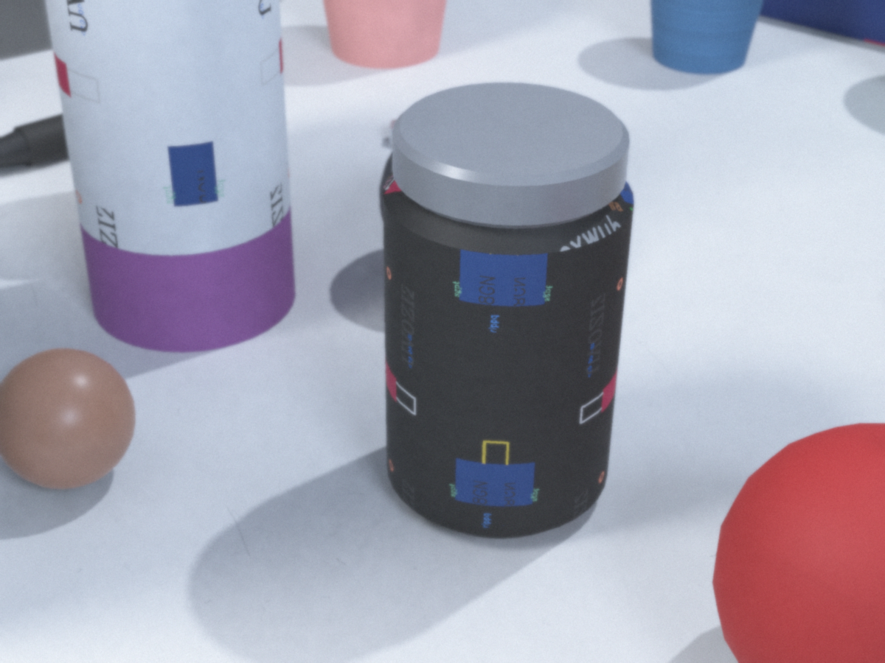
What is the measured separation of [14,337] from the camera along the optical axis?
0.490 meters

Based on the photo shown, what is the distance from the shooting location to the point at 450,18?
2.526ft

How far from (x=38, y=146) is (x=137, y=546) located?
0.261 m

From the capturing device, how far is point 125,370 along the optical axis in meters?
0.473

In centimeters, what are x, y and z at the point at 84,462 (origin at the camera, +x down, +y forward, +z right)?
(3.9, 39.9, -10.5)

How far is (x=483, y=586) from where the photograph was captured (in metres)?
0.385

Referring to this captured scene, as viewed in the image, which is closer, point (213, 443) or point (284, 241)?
point (213, 443)

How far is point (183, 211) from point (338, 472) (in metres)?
0.103

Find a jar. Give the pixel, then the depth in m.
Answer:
[504, 304], 0.351 m

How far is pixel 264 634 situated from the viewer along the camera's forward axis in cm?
36.9

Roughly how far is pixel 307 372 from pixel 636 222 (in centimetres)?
17.0

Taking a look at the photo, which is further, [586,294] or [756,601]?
[586,294]

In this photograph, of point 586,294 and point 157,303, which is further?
point 157,303

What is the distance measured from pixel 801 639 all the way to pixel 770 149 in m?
0.365

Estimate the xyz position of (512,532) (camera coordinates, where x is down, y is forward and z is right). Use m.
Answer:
(0.058, 0.393, 0.020)

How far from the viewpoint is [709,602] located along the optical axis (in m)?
0.381

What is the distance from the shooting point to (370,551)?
397 millimetres

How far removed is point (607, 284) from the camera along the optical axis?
0.361 m
